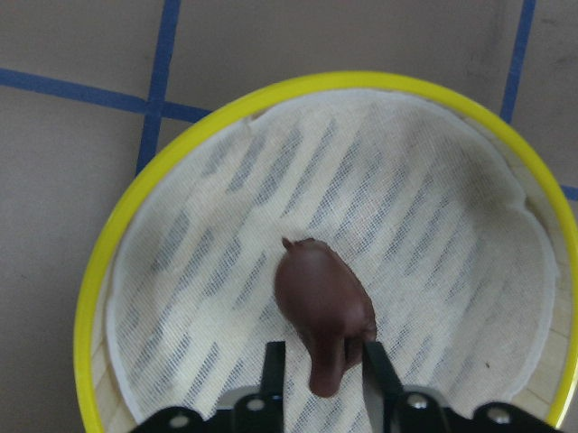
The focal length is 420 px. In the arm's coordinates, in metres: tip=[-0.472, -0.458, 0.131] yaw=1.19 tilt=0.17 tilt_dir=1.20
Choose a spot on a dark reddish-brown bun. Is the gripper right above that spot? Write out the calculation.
Dark reddish-brown bun: pixel (321, 303)
Where the gripper would land: (316, 354)
Gap right in the image ≈ 0.002 m
Gap up in the image ≈ 0.022 m
Image right, in the arm's axes = (cos(yaw), sin(yaw)) = (cos(1.19), sin(1.19)) = (0.372, 0.928)
Image up, in the arm's axes = (-sin(yaw), cos(yaw)) = (-0.928, 0.372)
Move = gap right × image right + gap up × image up = 0.002 × (0.372, 0.928) + 0.022 × (-0.928, 0.372) = (-0.020, 0.010) m
Target = tip + move = (-0.472, -0.458) + (-0.020, 0.010) = (-0.492, -0.448) m
Length of the move = √((-0.020)² + 0.010²) = 0.022 m
Lined up (within 0.02 m)? 0.022 ≥ 0.02, so no
